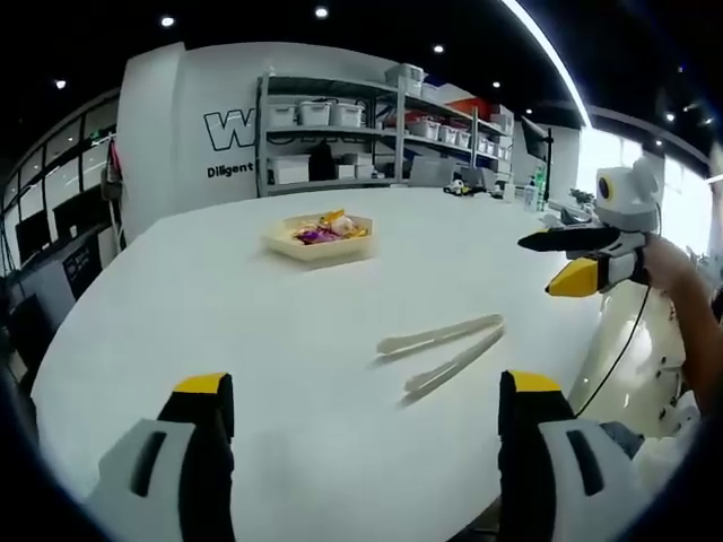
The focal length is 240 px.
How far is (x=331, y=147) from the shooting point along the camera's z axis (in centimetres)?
261.1

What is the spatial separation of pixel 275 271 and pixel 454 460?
1.042ft

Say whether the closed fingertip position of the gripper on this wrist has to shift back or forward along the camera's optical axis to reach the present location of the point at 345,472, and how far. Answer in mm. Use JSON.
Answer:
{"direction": "back", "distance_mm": 22}

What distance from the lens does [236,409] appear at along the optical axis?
5.24 inches

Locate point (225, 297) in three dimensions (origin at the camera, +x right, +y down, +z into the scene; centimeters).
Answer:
(-17.9, 3.4, 26.4)

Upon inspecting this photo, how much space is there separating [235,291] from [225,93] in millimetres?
2795

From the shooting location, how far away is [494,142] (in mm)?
3251

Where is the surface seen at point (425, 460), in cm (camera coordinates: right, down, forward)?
(3.6, 11.6, 10.9)

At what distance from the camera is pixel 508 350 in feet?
0.634

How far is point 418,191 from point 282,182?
1.439 meters

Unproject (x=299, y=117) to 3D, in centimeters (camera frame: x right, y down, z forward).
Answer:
(-63.1, -146.2, 187.8)

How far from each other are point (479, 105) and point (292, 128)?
3.504 m

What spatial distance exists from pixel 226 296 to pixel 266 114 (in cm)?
208.9

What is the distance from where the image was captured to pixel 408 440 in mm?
123

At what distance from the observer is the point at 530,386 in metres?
0.077

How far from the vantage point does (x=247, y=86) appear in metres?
1.812

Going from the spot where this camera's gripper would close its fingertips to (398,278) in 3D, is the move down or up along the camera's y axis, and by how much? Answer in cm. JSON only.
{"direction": "up", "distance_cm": 4.1}

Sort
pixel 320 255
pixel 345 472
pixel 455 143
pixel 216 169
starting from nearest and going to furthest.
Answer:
pixel 345 472 → pixel 320 255 → pixel 216 169 → pixel 455 143

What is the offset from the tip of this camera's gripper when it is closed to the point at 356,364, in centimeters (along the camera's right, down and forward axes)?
(-0.5, 2.6, 6.2)

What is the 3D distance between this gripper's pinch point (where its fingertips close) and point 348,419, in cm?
5.3

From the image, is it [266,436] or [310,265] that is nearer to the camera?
[266,436]

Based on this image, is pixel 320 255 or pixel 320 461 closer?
pixel 320 461

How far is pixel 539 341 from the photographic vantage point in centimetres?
20.0

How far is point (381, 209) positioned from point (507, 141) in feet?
14.336

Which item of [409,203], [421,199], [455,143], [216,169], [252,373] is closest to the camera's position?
[252,373]

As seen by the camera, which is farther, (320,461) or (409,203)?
(409,203)

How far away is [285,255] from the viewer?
1.268 feet
